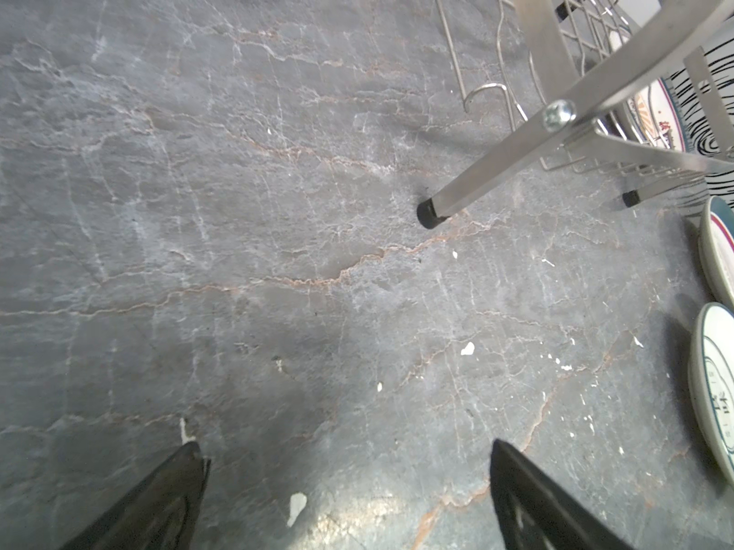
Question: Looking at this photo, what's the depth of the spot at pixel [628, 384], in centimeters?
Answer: The camera is separated from the spot at pixel [628, 384] by 27.0 cm.

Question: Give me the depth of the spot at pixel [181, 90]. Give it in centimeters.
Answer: The spot at pixel [181, 90] appears at a camera distance of 12.9 cm.

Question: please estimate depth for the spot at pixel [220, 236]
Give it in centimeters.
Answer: The camera sees the spot at pixel [220, 236] at a depth of 12.4 cm.

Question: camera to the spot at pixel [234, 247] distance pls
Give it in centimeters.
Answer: In this image, the depth of the spot at pixel [234, 247] is roughly 12.6 cm.

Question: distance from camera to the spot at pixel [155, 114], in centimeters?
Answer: The spot at pixel [155, 114] is at a depth of 12.1 cm.

